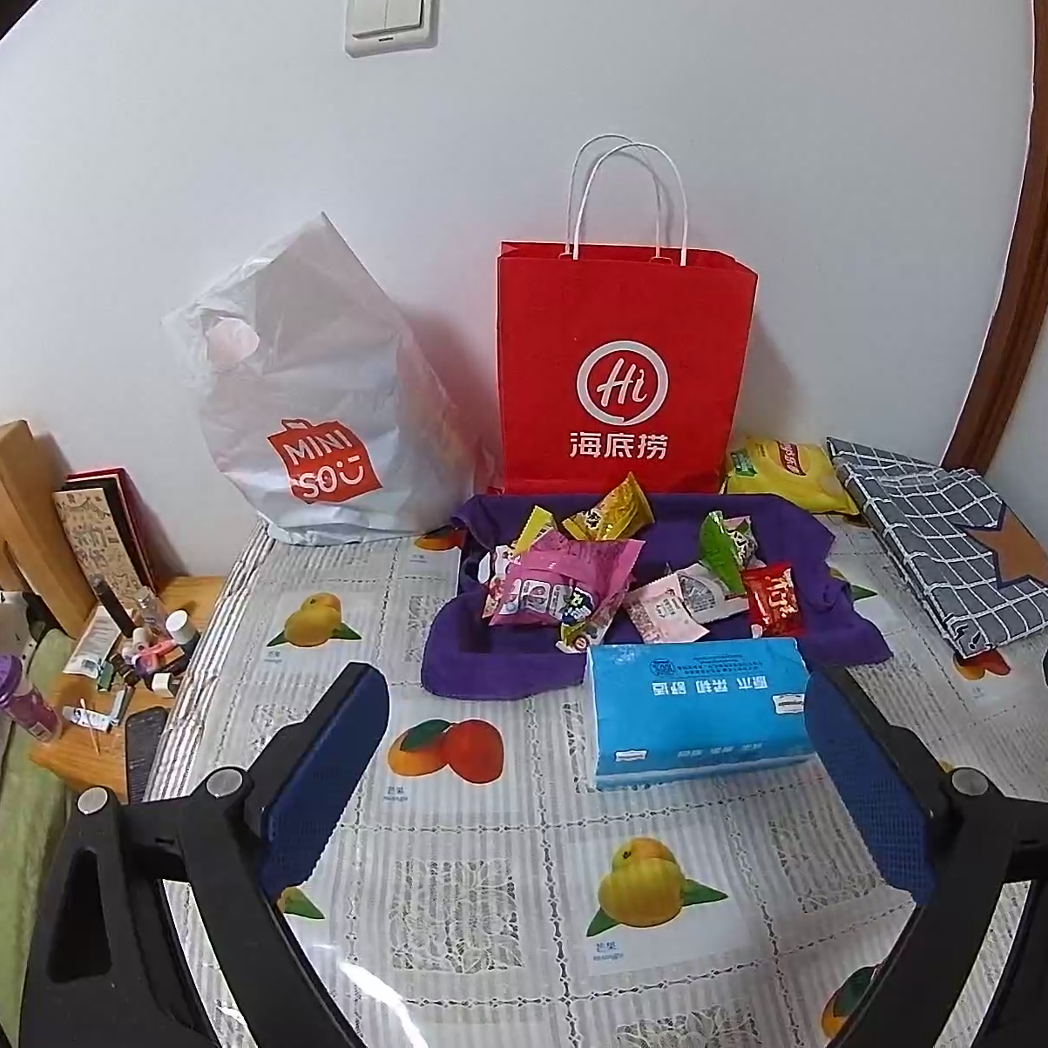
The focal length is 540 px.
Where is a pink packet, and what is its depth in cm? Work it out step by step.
Location: (559, 582)
Endpoints: (503, 577), (629, 577)
Apparent size = 629 - 503 = 126 px
Real size ≈ 9.9 cm
Depth = focal length * real size / apparent size = 540 * 9.9 / 126 = 42.4 cm
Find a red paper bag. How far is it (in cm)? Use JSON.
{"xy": [622, 346], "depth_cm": 45.7}
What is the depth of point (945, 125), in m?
0.403
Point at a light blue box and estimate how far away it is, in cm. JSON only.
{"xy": [675, 712], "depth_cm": 31.7}
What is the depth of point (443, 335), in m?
0.526
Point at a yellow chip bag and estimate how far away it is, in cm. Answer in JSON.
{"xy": [796, 471], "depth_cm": 60.0}
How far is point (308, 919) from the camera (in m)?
0.223
